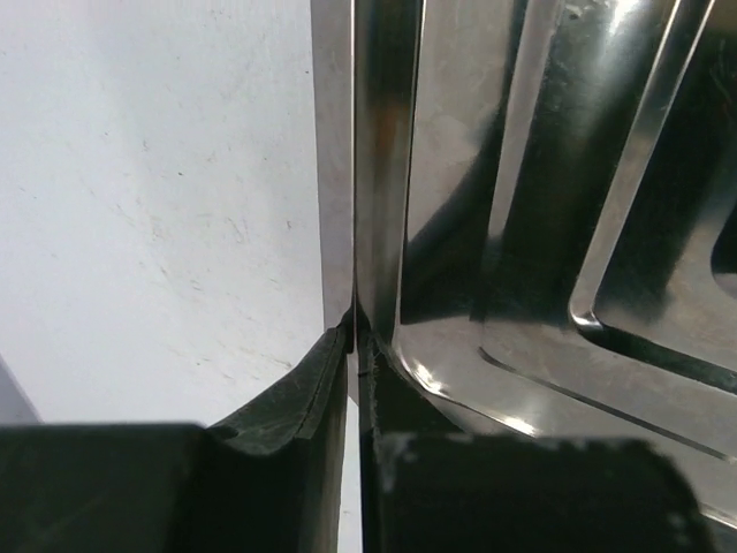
Of the shiny steel tray near (x=382, y=138) and the spot at (x=589, y=111), the camera is closer to the spot at (x=589, y=111).
Of the spot at (x=390, y=33) and the spot at (x=24, y=175), the camera is closer to the spot at (x=390, y=33).
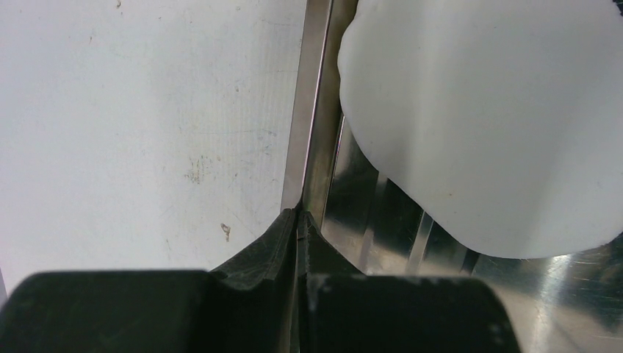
Of the spot at (x=98, y=33) and the spot at (x=130, y=224), the camera is closer to the spot at (x=98, y=33).
Of the soft white dough sheet near (x=484, y=125) and the spot at (x=189, y=258), the camera is closer to the soft white dough sheet near (x=484, y=125).
